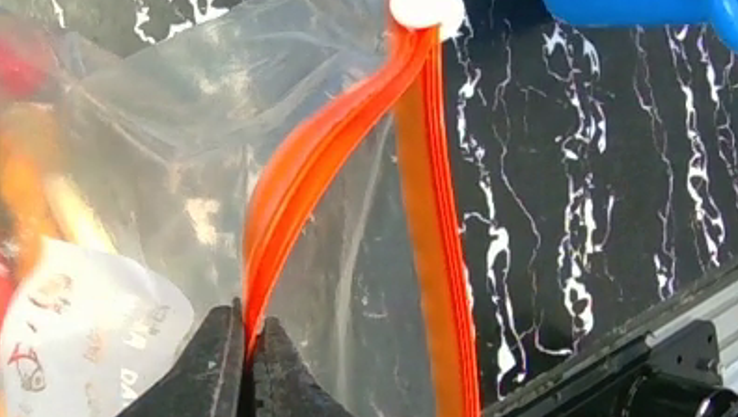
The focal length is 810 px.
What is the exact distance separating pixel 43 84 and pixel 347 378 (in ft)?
0.75

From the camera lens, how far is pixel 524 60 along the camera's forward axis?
0.53 m

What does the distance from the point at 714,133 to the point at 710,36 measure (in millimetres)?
74

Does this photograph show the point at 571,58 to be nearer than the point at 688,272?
Yes

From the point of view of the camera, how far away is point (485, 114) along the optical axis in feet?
1.69

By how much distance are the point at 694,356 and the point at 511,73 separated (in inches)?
11.25

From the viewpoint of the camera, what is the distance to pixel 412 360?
1.562ft

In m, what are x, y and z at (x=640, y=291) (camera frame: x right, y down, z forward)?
(0.195, 0.061, 0.619)

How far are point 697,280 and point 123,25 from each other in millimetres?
492

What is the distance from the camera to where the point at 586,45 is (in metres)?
0.57

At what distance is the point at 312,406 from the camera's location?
3.68 inches

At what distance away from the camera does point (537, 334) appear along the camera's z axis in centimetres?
55.3

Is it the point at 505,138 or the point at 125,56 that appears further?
the point at 505,138

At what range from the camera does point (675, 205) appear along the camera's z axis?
2.097 feet

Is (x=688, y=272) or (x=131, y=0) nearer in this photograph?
(x=131, y=0)

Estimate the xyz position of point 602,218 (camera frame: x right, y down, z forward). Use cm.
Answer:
(16.0, 0.7, 58.8)

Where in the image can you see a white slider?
[427,0]

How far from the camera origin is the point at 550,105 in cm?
54.9
